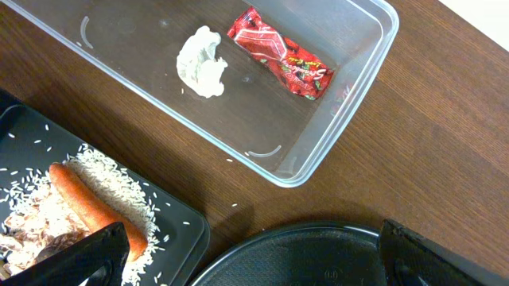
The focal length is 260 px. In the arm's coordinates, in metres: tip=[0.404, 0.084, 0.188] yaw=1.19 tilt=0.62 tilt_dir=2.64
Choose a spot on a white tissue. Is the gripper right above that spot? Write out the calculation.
White tissue: at (200, 68)
Where the gripper would land: (238, 201)
Offset right in the picture ≈ -0.043 m
Offset up in the picture ≈ 0.138 m
Picture right, in the arm's axes = (cos(yaw), sin(yaw)) = (cos(1.19), sin(1.19)) = (0.372, 0.928)
Picture up, in the arm's axes = (-sin(yaw), cos(yaw)) = (-0.928, 0.372)
Move = offset right × picture right + offset up × picture up = -0.043 × (0.372, 0.928) + 0.138 × (-0.928, 0.372) = (-0.144, 0.011) m
Goal = tip + move = (0.404, 0.084) + (-0.144, 0.011) = (0.260, 0.095) m
Distance to move = √((-0.144)² + 0.011²) = 0.144 m
Lined up (within 0.02 m)? 0.144 ≥ 0.02, so no
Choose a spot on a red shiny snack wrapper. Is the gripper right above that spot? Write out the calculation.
Red shiny snack wrapper: at (303, 74)
Where the gripper would land: (238, 201)
Offset right in the picture ≈ 0.073 m
Offset up in the picture ≈ 0.147 m
Picture right, in the arm's axes = (cos(yaw), sin(yaw)) = (cos(1.19), sin(1.19)) = (0.372, 0.928)
Picture up, in the arm's axes = (-sin(yaw), cos(yaw)) = (-0.928, 0.372)
Move = offset right × picture right + offset up × picture up = 0.073 × (0.372, 0.928) + 0.147 × (-0.928, 0.372) = (-0.109, 0.122) m
Goal = tip + move = (0.404, 0.084) + (-0.109, 0.122) = (0.295, 0.206) m
Distance to move = √((-0.109)² + 0.122²) = 0.164 m
Lined up (within 0.02 m)? 0.164 ≥ 0.02, so no
